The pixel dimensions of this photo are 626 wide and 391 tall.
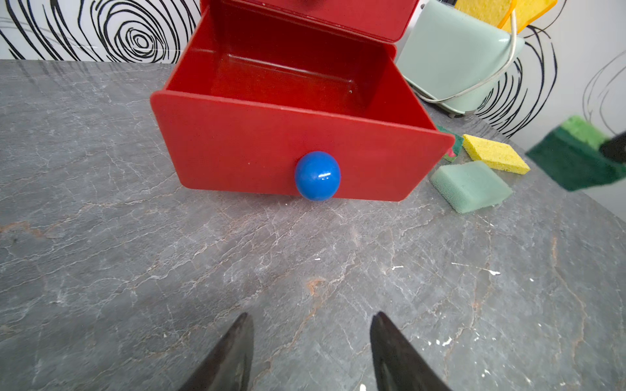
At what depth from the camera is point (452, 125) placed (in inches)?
20.17

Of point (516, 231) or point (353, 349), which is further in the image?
point (516, 231)

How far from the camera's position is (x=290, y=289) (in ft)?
0.665

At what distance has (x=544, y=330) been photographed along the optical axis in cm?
23.9

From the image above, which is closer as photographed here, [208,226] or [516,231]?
[208,226]

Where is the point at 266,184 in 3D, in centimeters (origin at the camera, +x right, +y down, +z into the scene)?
(-3.3, -0.8, 16.0)

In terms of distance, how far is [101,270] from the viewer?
17.7 centimetres

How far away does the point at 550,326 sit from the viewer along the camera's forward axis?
244 millimetres

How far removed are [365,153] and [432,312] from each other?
0.584ft

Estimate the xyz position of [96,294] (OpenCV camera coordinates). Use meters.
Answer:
(-0.163, 0.070, 0.167)

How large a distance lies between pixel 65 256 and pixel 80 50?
366mm

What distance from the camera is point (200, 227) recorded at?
0.218 m

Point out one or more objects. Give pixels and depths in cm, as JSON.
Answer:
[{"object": "open red plastic drawer", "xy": [305, 142], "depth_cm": 13.7}]

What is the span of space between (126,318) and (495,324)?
0.341 metres

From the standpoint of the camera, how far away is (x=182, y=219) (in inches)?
8.62

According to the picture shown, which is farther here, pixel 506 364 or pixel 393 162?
pixel 506 364

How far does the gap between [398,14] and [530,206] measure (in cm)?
40.5

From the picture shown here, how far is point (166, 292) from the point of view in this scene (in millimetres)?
178
